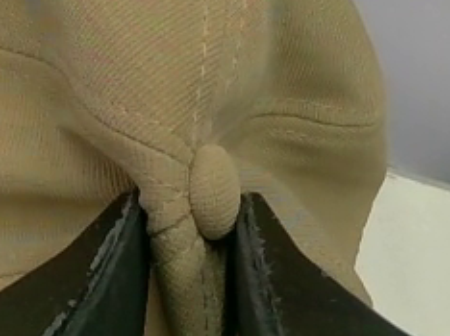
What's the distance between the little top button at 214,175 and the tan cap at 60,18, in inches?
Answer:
The distance from the little top button at 214,175 to the tan cap at 60,18 is 1.6 inches.
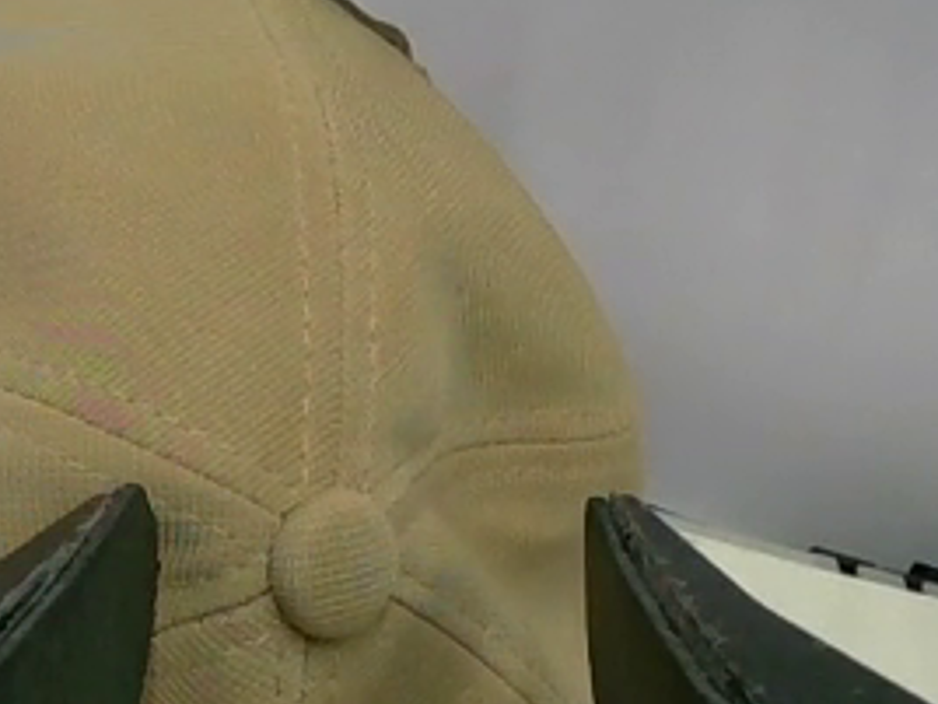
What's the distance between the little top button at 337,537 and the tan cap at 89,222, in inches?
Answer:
The distance from the little top button at 337,537 to the tan cap at 89,222 is 1.9 inches.
